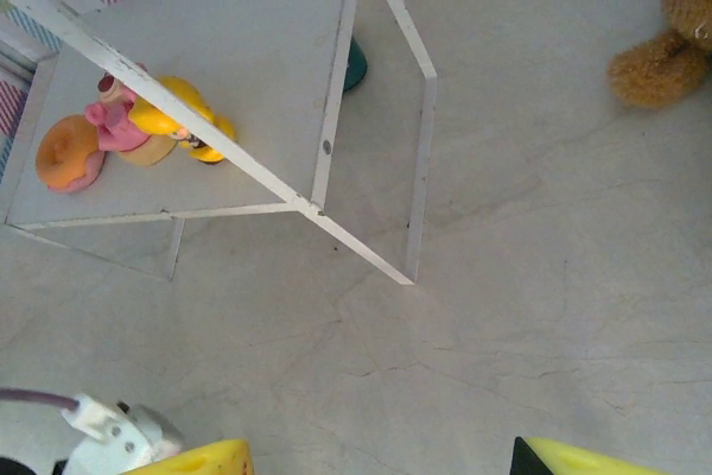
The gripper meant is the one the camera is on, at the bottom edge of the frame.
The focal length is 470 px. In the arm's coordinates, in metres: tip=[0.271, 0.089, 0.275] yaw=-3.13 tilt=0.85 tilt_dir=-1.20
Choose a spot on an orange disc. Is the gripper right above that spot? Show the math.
Orange disc: at (65, 152)
Going straight down, the gripper lands at: (520, 447)
Error right in the image: about -0.271 m
Error up in the image: about 0.200 m
Image right, in the arm's axes = (cos(yaw), sin(yaw)) = (cos(-3.13), sin(-3.13)) = (-1.000, -0.012)
Image up, in the arm's axes = (-sin(yaw), cos(yaw)) = (0.012, -1.000)
Move = error right * image right + error up * image up = -0.271 * (-1.000, -0.012) + 0.200 * (0.012, -1.000) = (0.273, -0.197) m
Target = tip + move = (0.271, 0.089) + (0.273, -0.197) = (0.544, -0.108) m
Length of the move = sqrt(0.273^2 + (-0.197)^2) = 0.337 m
Lined up (within 0.02 m)? 0.337 >= 0.02, so no
